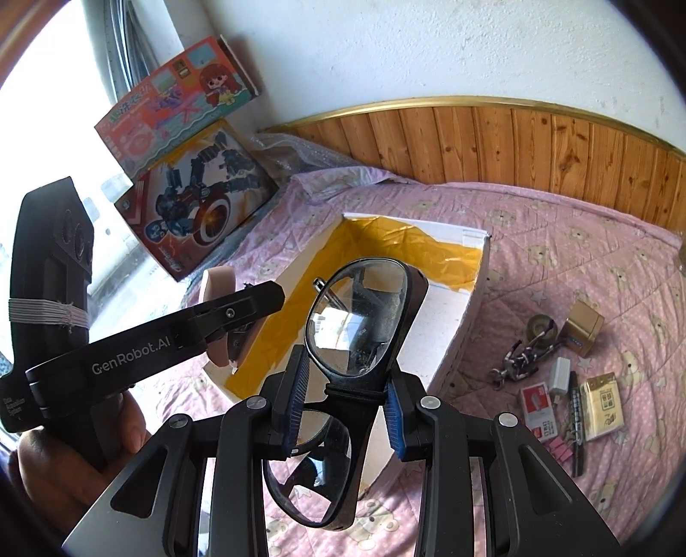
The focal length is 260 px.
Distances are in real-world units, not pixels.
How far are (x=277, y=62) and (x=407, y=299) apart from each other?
839 mm

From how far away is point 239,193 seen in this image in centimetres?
74.4

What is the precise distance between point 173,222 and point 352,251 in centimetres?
55.3

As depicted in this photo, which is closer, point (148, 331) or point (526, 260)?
point (148, 331)

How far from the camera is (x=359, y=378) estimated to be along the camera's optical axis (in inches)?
4.11

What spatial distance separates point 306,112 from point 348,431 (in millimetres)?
831

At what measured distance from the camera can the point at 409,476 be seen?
0.223 meters

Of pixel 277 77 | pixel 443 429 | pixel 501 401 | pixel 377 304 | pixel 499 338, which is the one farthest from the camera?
pixel 277 77

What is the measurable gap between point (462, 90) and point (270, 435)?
64.1 centimetres

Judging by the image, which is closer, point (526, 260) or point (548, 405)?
point (548, 405)

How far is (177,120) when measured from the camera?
22.80 inches

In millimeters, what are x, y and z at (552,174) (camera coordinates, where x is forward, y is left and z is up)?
(405, -470, 243)

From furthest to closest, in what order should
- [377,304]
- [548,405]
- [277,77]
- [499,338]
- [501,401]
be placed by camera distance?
[277,77] > [499,338] > [501,401] > [548,405] > [377,304]

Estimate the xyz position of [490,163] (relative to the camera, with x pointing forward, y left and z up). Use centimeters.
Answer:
(49.5, -35.0, 27.9)

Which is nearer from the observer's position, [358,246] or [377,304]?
[377,304]

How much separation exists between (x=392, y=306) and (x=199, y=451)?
0.098 metres

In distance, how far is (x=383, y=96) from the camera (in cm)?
52.6

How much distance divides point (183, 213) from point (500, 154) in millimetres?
841

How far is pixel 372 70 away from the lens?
1.579 feet

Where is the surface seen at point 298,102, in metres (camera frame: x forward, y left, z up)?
(0.662, 0.126, 0.553)

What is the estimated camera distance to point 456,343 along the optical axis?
0.713ft

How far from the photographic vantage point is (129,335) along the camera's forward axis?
0.218 ft

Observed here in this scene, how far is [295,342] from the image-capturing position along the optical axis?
38.4cm
